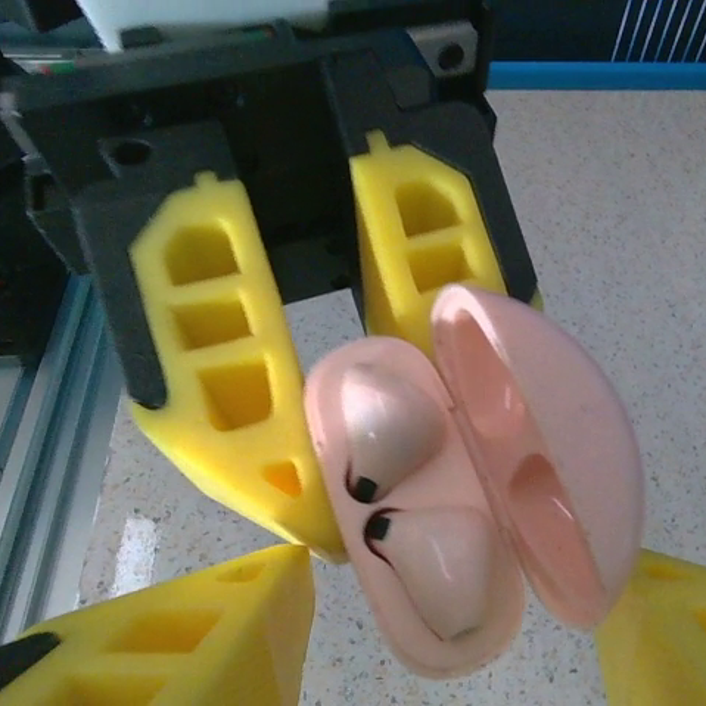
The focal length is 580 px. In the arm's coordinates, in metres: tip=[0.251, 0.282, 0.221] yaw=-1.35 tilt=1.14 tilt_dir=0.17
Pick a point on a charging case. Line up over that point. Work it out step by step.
Charging case: at (538, 454)
Going straight down, the gripper lands at: (449, 572)
Gap right in the image: about 0.008 m
Gap up in the image: about 0.004 m
Image right, in the arm's axes = (cos(yaw), sin(yaw)) = (cos(-1.35), sin(-1.35)) = (0.219, -0.976)
Image up, in the arm's axes = (-sin(yaw), cos(yaw)) = (0.976, 0.219)
Move = gap right * image right + gap up * image up = 0.008 * (0.219, -0.976) + 0.004 * (0.976, 0.219) = (0.006, -0.007) m
Target = tip + move = (0.251, 0.282) + (0.006, -0.007) = (0.257, 0.275) m
Distance to move = sqrt(0.006^2 + (-0.007)^2) = 0.009 m
Lined up before the move (within 0.02 m)? 0.009 < 0.02, so yes
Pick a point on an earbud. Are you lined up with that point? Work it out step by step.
Earbud: at (395, 422)
Going straight down, the gripper lands at: (449, 572)
Gap right in the image: about -0.010 m
Gap up in the image: about 0.010 m
Image right, in the arm's axes = (cos(yaw), sin(yaw)) = (cos(-1.35), sin(-1.35)) = (0.219, -0.976)
Image up, in the arm's axes = (-sin(yaw), cos(yaw)) = (0.976, 0.219)
Move = gap right * image right + gap up * image up = -0.010 * (0.219, -0.976) + 0.010 * (0.976, 0.219) = (0.008, 0.012) m
Target = tip + move = (0.251, 0.282) + (0.008, 0.012) = (0.259, 0.294) m
Distance to move = sqrt(0.008^2 + 0.012^2) = 0.014 m
Lined up (within 0.02 m)? 0.014 < 0.02, so yes
